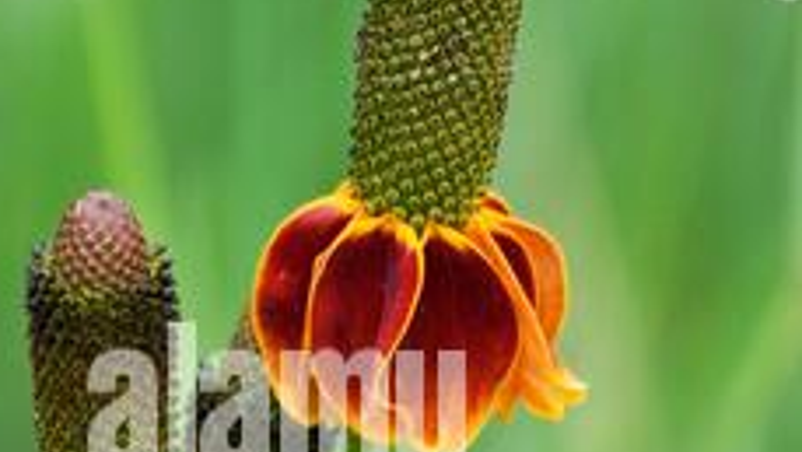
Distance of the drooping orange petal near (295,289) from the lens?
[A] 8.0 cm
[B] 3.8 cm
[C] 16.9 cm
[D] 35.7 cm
[D] 35.7 cm
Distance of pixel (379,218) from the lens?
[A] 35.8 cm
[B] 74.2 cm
[A] 35.8 cm
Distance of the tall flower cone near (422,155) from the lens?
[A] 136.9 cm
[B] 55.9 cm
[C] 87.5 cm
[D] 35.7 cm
[D] 35.7 cm
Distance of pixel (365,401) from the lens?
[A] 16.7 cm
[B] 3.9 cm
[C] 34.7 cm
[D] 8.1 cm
[C] 34.7 cm
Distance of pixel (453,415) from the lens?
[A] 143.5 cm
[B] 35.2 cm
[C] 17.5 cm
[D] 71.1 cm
[B] 35.2 cm
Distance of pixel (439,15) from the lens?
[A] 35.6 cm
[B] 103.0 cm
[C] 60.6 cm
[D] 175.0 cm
[A] 35.6 cm
